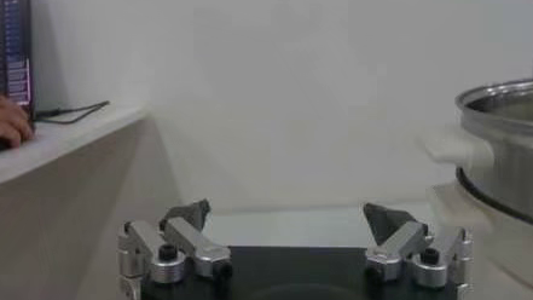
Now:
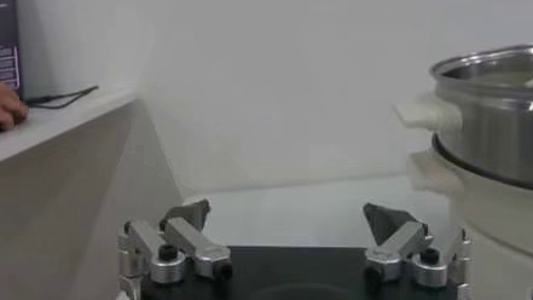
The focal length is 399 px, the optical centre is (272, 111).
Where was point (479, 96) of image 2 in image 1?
[510, 133]
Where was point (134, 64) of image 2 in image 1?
[145, 80]
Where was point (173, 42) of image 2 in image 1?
[185, 59]
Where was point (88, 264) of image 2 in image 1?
[90, 281]
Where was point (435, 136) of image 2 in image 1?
[460, 169]
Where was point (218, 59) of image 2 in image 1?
[230, 78]
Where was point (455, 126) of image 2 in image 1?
[485, 164]
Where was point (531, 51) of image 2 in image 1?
out of view
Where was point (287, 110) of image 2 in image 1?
[298, 131]
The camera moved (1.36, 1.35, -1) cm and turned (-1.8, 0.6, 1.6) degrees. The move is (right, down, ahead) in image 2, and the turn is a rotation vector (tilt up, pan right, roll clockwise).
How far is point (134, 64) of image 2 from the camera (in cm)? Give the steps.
In image 1: (145, 80)
Lens distortion: small
With the camera's turn undone = (145, 80) rotated by (1.8, -0.6, -1.6) degrees = (139, 71)
Disparity in y = 71 − 64 = 7 px, too small to triangulate
Depth by eye ≈ 72.6 cm
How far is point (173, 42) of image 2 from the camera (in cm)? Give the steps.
In image 1: (185, 59)
Lens distortion: small
With the camera's turn undone = (185, 59) rotated by (1.8, -0.6, -1.6) degrees = (179, 49)
Disparity in y = 49 − 42 = 7 px, too small to triangulate
Depth by eye ≈ 70.9 cm
